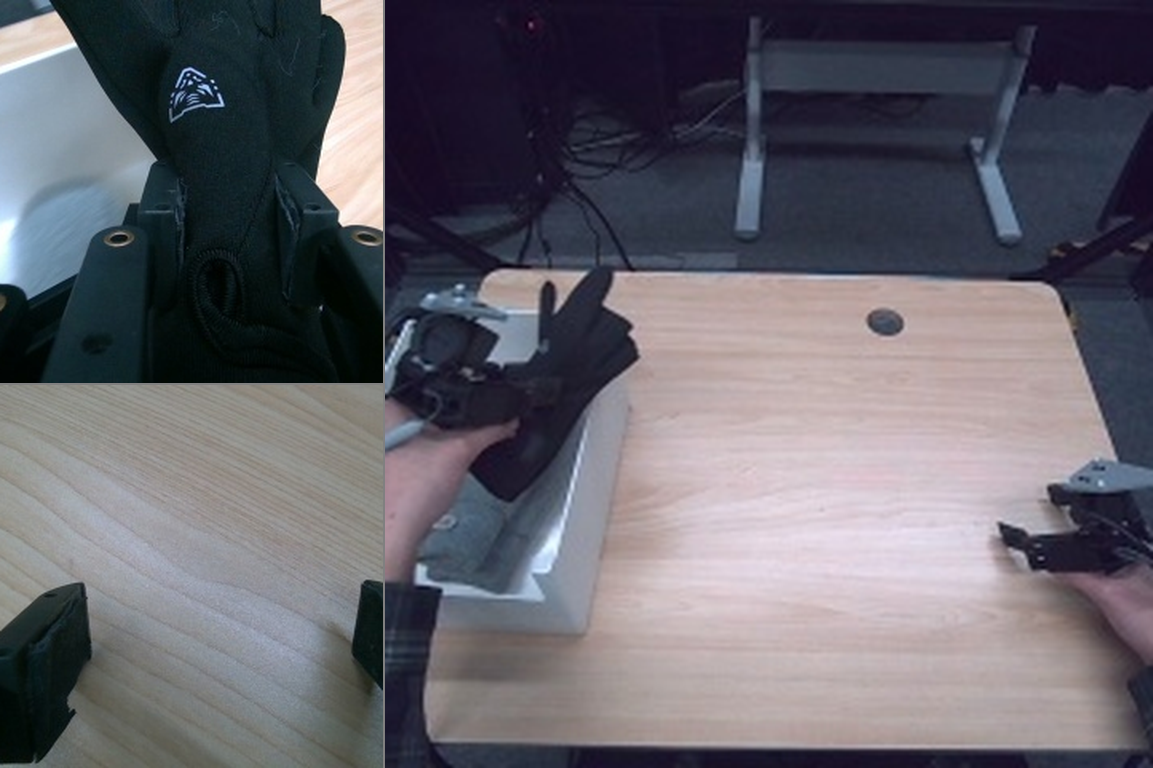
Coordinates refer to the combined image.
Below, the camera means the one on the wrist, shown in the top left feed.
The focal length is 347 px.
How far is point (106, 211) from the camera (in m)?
0.292
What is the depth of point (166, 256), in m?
0.085
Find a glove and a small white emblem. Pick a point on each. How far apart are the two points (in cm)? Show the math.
Glove: at (236, 150), depth ≈ 9.8 cm
Small white emblem: at (197, 95), depth ≈ 10.3 cm
Difference across the image ≈ 2.1 cm
Depth difference = 10.3 − 9.8 = 0.5 cm
Distance = √(difference across the image² + depth difference²) = √(2.1² + 0.5²) = 2.2 cm
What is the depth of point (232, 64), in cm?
10.9
